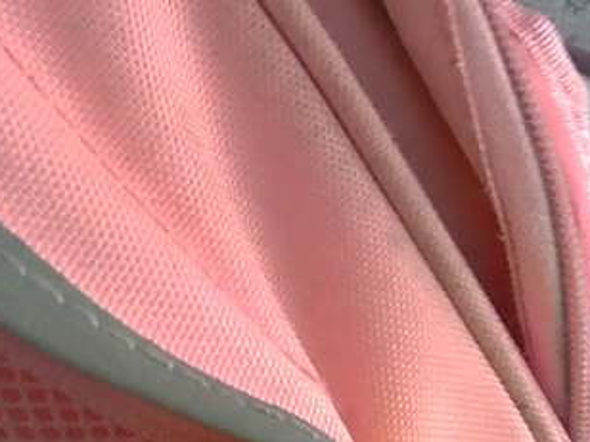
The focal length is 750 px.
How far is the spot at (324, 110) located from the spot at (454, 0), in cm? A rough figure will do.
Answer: About 3 cm apart.
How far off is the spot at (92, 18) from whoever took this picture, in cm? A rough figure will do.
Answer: It's 10 cm away.
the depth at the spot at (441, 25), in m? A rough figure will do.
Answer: It's about 0.13 m away.
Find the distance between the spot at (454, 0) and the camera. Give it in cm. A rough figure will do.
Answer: I'd say 13 cm.
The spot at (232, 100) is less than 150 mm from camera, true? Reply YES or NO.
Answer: YES
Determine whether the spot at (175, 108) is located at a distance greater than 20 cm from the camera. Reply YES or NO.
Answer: NO
